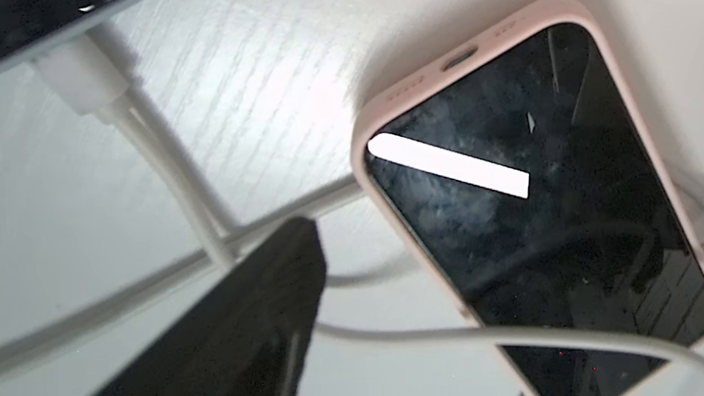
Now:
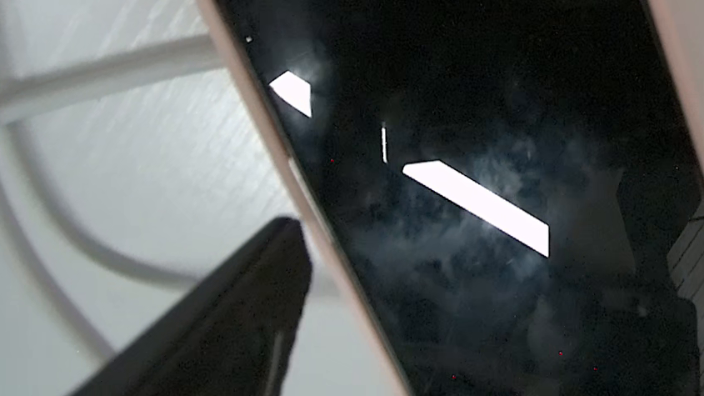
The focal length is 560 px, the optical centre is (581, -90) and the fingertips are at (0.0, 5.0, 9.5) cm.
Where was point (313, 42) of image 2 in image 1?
[430, 181]
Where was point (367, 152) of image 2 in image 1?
[468, 231]
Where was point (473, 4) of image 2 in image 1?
[528, 133]
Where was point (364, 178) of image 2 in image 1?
[467, 246]
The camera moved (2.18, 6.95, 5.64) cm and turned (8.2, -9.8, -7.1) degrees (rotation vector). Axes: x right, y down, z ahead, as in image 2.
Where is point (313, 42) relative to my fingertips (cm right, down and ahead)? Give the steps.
Match in image 1: (430, 181)
Lens distortion: small, but non-square pixels can throw off triangulation
Estimated depth ≈ 10.3 cm
Right of the camera = (x - centre x) · depth / focal length = (313 - 581) · 10.3 / 560 = -4.9 cm
Down from the camera = (y - centre y) · depth / focal length = (42 - (-90)) · 10.3 / 560 = 2.4 cm
From the fingertips = (right, down, depth) - fingertips = (-4.9, 2.4, 10.3) - (0.0, 5.0, 9.5) = (-4.9, -2.6, 0.8) cm
Between the fingers? no
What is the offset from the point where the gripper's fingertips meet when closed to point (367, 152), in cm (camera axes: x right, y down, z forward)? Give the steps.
Match in image 1: (468, 231)
Lens distortion: small, but non-square pixels can throw off triangulation
Estimated depth ≈ 10.8 cm
Right of the camera ≈ -4.1 cm
Down from the camera ≈ 4.4 cm
From the fingertips = (right, down, depth) - fingertips = (-4.1, 4.4, 10.8) - (0.0, 5.0, 9.5) = (-4.1, -0.6, 1.3) cm
Between the fingers? maybe
